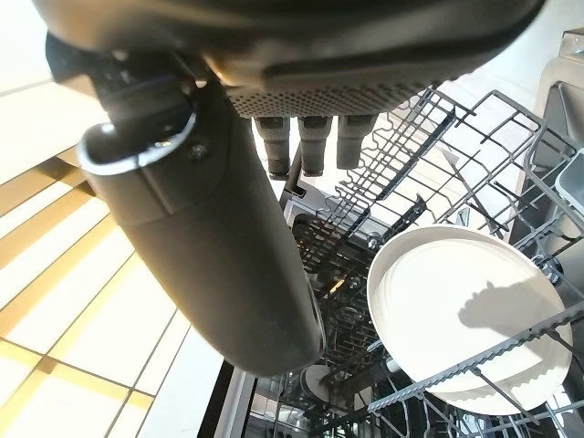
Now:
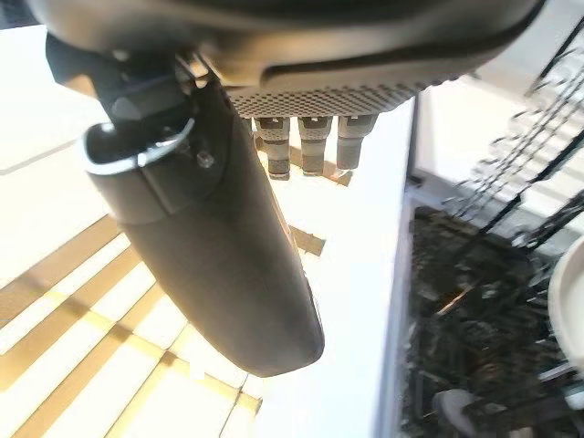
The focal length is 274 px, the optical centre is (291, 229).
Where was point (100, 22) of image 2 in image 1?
on the gripper
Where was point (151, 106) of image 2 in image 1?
on the gripper
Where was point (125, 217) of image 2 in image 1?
on the gripper
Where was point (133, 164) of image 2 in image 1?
on the gripper
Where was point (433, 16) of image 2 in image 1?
on the gripper
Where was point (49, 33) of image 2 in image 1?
on the gripper
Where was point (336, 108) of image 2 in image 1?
on the gripper
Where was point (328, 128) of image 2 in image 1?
on the gripper
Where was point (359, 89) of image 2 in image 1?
on the gripper
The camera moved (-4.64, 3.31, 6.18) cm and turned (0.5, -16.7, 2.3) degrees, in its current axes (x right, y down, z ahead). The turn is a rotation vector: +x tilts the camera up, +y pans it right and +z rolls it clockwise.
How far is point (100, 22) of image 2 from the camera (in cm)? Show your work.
Match in image 1: it moves with the camera, so can't triangulate
Estimated depth ≈ 4.0 cm
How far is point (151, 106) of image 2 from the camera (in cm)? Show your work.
Match in image 1: it moves with the camera, so can't triangulate
Estimated depth ≈ 4.8 cm
